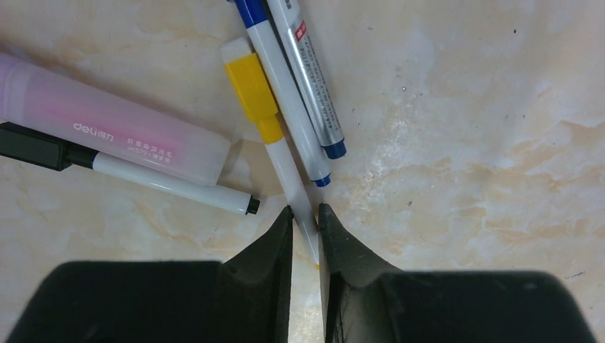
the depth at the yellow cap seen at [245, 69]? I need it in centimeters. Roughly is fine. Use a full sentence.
The estimated depth of the yellow cap seen at [245, 69] from the camera is 12 cm.
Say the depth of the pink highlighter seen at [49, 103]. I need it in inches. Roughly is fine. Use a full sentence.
The distance between the lens and the pink highlighter seen at [49, 103] is 4 in.
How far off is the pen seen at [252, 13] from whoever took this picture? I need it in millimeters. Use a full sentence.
The pen seen at [252, 13] lies at roughly 110 mm from the camera.
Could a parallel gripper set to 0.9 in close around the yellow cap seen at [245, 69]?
Yes
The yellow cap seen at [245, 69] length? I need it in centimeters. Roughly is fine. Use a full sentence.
The longest measurement of the yellow cap seen at [245, 69] is around 3 cm.
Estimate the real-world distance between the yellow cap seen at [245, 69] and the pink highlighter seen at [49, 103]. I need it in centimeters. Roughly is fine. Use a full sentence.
As the crow flies, the yellow cap seen at [245, 69] to the pink highlighter seen at [49, 103] is 7 cm.
